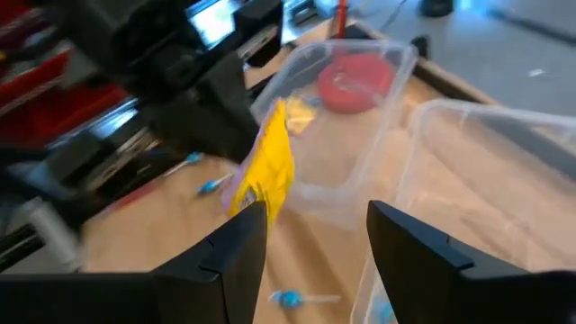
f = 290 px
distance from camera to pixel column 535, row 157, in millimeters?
~399 millimeters
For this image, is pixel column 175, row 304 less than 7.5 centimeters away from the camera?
yes
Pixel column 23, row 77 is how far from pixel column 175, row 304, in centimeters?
~240.5 centimeters
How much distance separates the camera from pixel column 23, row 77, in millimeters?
~1745 millimeters
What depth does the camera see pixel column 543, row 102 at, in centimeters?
~136.4 centimeters
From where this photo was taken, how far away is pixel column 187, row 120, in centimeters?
~17.8 centimeters
